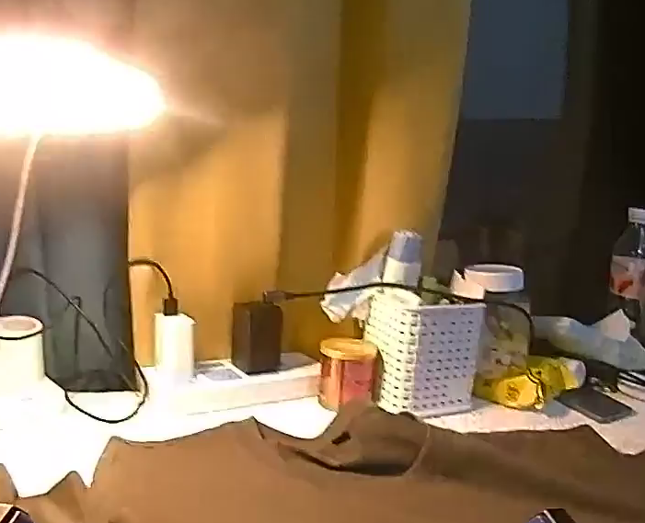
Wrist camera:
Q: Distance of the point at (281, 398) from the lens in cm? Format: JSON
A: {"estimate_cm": 54.8}
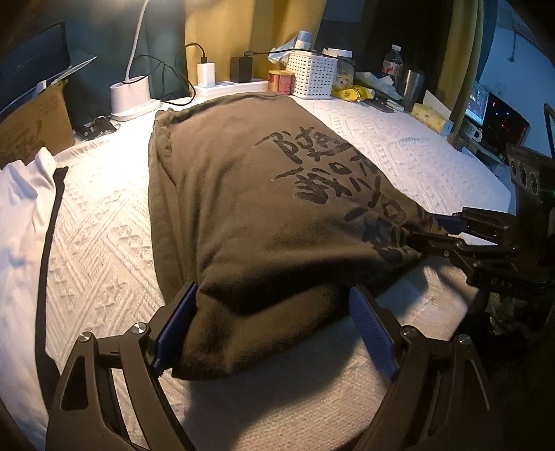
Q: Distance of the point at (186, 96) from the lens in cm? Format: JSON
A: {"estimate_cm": 39.1}
